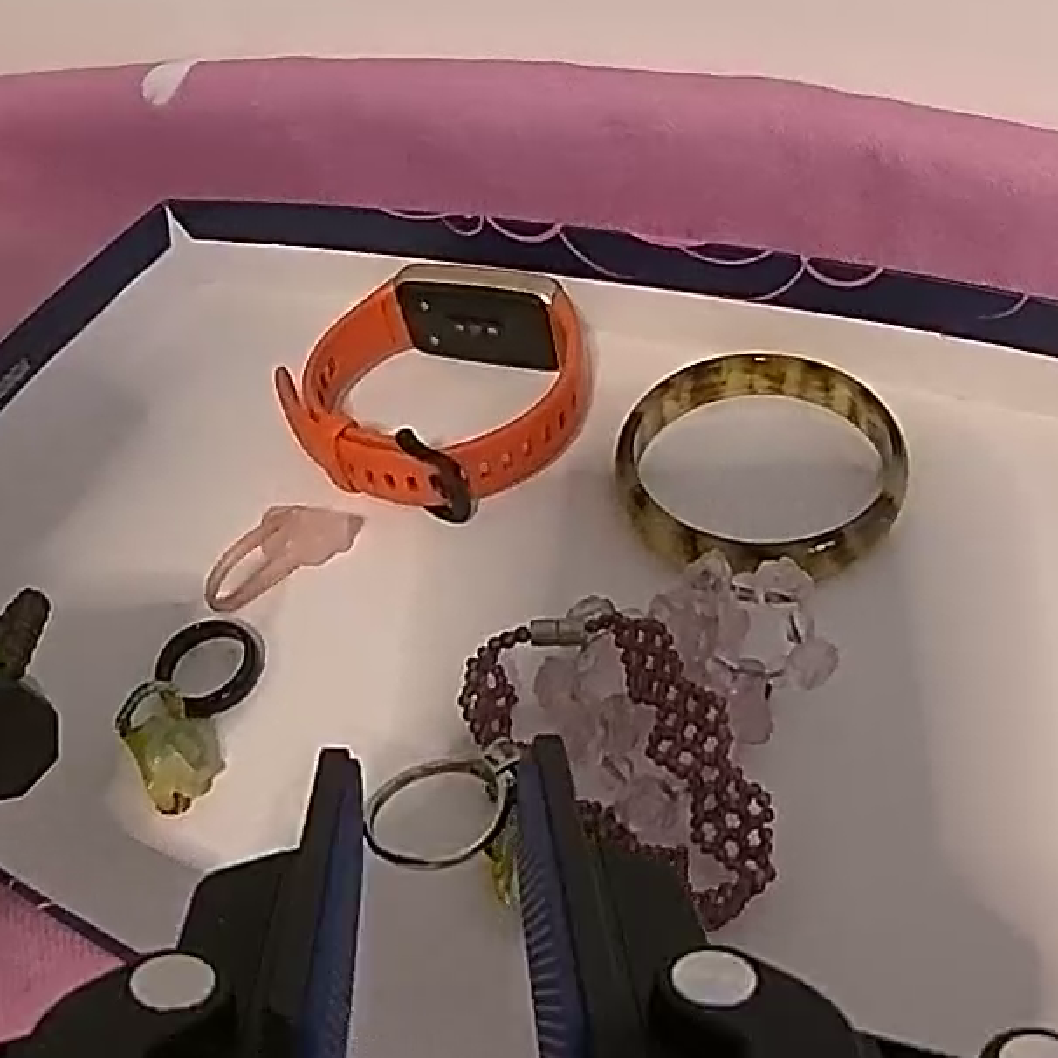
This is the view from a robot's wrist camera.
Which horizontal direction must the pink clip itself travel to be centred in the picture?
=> Right.
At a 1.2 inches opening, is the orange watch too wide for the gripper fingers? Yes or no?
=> Yes.
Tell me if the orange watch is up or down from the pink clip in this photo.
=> Up.
